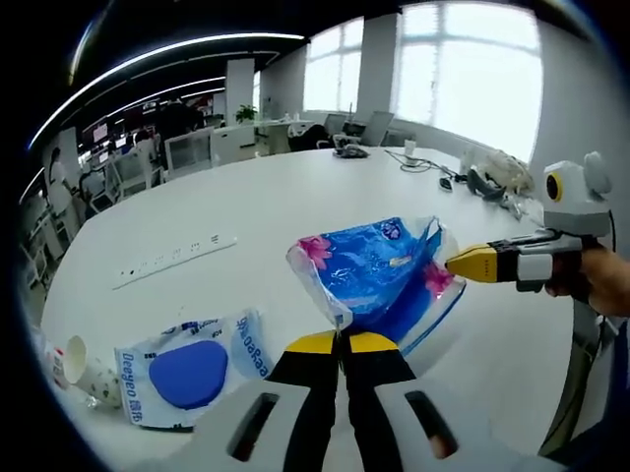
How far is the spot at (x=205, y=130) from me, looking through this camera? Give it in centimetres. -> 126.1 cm.
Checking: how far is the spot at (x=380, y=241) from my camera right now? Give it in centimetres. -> 16.4 cm.
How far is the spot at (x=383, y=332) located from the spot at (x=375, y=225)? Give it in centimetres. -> 8.9 cm.
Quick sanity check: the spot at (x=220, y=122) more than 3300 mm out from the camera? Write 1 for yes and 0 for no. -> 1
